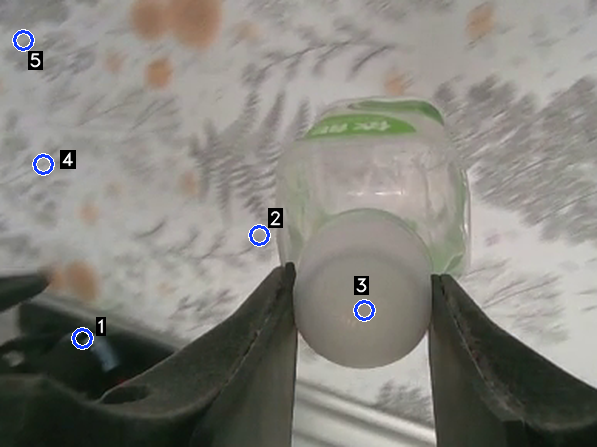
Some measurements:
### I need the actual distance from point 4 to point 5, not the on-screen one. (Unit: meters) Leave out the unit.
0.102

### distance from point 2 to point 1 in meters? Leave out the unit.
0.211

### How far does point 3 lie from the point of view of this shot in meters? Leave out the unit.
0.140

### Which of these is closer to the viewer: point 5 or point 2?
point 2

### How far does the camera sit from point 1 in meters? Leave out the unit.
0.546

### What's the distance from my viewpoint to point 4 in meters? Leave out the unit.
0.542

